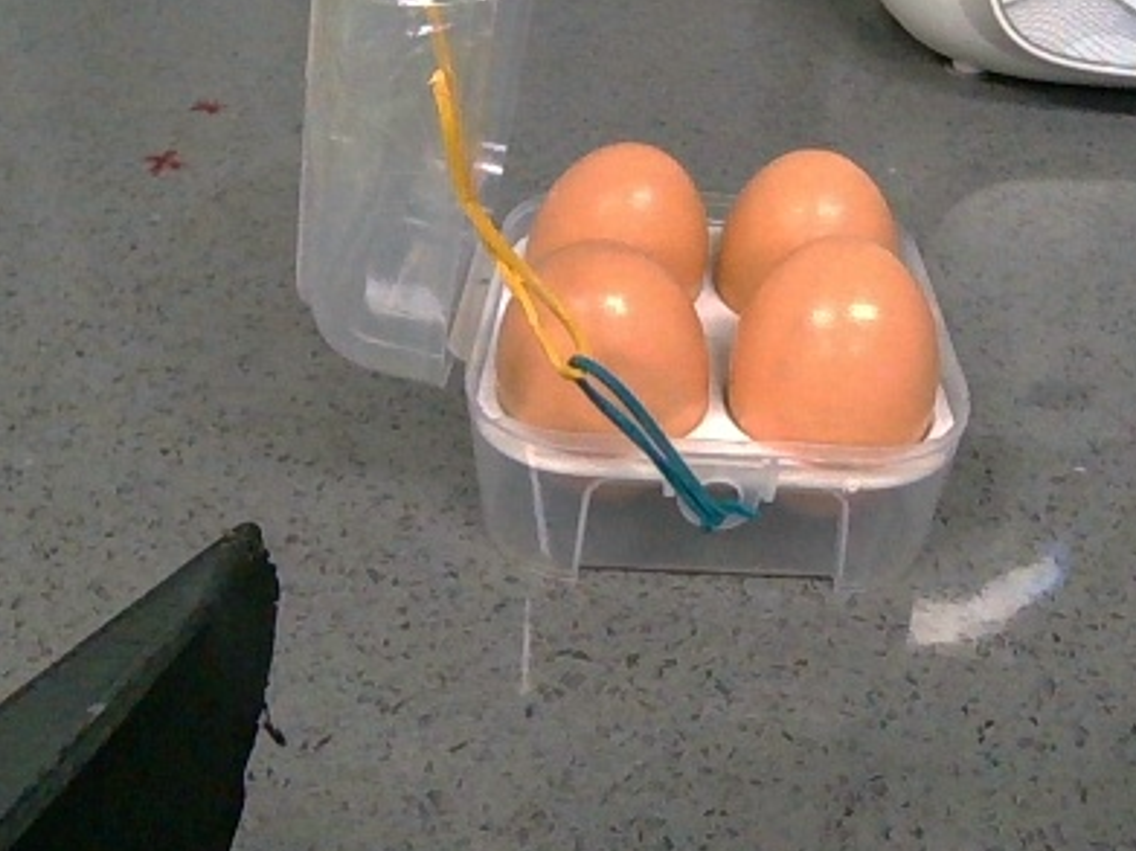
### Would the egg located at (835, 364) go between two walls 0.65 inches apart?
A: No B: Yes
A

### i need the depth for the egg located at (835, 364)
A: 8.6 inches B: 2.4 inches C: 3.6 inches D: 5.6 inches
A

